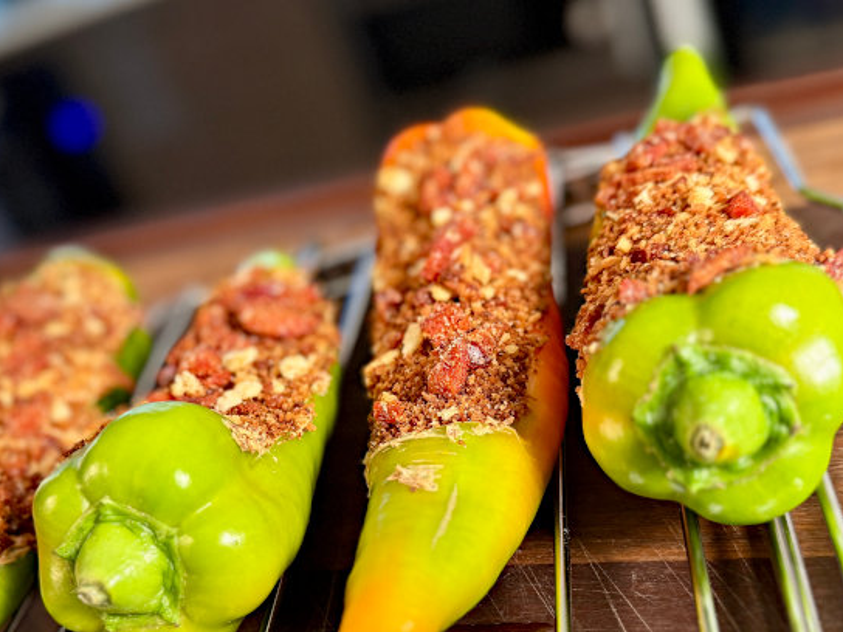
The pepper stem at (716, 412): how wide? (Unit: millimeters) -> Something like 29 millimeters.
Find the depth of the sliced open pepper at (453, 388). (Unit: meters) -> It's roughly 0.272 meters from the lens.
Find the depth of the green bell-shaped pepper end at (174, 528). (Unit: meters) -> Roughly 0.249 meters.
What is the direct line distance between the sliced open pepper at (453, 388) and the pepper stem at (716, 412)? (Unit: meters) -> Estimated: 0.070 meters.
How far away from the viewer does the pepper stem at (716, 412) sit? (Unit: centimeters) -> Around 21.9 centimeters.
